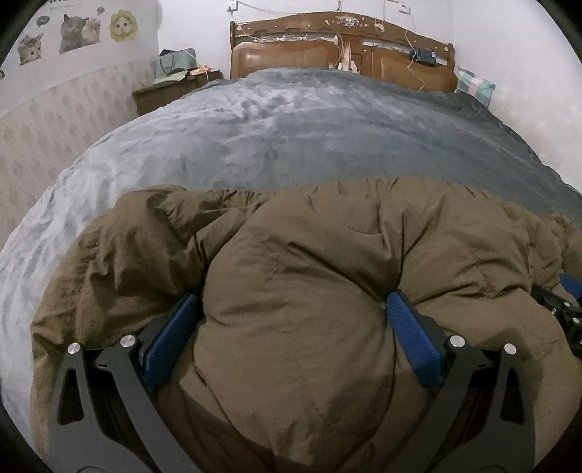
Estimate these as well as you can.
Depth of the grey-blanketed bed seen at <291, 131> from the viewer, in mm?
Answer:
about 432 mm
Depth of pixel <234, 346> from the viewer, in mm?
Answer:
about 83 mm
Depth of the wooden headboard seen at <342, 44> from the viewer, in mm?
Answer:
about 1211 mm
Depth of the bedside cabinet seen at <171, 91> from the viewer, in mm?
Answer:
about 1280 mm
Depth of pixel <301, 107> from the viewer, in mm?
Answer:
about 602 mm
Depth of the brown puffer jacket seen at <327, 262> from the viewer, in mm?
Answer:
about 112 mm
